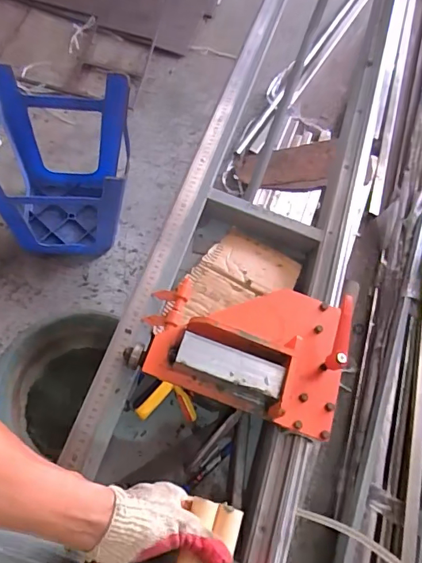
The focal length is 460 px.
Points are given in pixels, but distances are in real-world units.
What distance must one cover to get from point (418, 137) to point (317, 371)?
1455 mm

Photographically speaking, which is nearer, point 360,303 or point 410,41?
point 360,303

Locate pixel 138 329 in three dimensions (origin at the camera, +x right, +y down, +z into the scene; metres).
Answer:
(-0.101, 0.067, 0.642)

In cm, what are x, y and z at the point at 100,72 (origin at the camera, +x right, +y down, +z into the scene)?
(-39.4, -74.8, 160.3)

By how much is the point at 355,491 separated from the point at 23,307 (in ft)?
3.266

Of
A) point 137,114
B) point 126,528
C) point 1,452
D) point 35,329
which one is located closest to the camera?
point 1,452

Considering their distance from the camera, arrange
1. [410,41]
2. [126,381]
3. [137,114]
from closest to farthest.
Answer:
[126,381] → [137,114] → [410,41]

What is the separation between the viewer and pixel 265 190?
1.552 meters

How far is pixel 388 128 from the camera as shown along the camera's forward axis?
1.820m

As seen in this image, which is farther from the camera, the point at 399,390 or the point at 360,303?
the point at 360,303

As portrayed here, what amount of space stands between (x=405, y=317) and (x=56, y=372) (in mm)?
998

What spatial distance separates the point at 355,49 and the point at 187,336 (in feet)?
6.091

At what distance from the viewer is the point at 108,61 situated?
167.3 centimetres

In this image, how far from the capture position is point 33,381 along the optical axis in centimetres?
113.2

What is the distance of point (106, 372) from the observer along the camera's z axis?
61.2 cm

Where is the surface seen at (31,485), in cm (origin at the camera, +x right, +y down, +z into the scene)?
(-14.7, 16.7, 37.7)

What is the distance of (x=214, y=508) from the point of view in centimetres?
49.6

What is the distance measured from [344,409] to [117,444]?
84.7cm

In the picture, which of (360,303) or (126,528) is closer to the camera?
(126,528)

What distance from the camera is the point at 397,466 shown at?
1200mm

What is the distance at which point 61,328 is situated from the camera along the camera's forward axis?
1.129 meters

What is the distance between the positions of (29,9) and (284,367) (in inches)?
66.47

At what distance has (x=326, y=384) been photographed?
0.602 m
